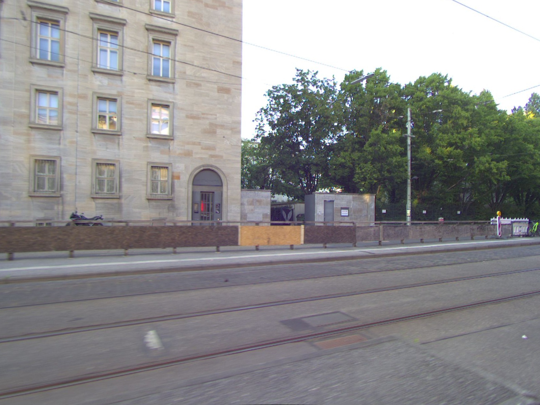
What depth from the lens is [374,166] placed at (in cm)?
2880

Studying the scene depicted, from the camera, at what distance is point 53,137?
69.7ft

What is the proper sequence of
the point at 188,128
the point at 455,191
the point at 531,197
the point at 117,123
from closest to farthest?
the point at 117,123 < the point at 188,128 < the point at 455,191 < the point at 531,197

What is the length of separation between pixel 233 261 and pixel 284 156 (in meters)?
24.0

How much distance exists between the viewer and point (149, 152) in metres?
23.2

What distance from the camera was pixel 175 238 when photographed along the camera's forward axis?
10791 millimetres

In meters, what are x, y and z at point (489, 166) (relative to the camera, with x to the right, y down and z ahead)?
(19.19, -3.02, 28.53)

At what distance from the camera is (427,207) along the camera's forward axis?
32.7 meters

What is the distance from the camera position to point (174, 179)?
2366 centimetres

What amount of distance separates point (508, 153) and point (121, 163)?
36.8 metres

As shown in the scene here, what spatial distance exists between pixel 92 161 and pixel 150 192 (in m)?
3.98

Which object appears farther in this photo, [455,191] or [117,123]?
[455,191]

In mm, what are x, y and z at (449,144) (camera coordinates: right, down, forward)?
(15751, -4872, 28724)

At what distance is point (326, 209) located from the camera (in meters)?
28.2

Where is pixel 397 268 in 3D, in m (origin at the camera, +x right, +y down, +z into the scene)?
(3.26, 1.64, 8.41)

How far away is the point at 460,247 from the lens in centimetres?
1371

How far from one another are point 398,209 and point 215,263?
27.0 m

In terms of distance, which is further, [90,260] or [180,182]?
[180,182]

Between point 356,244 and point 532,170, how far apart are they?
92.9ft

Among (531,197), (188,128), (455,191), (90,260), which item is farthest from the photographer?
(531,197)

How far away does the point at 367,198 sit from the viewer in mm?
29405

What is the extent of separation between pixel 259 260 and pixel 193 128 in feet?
55.8
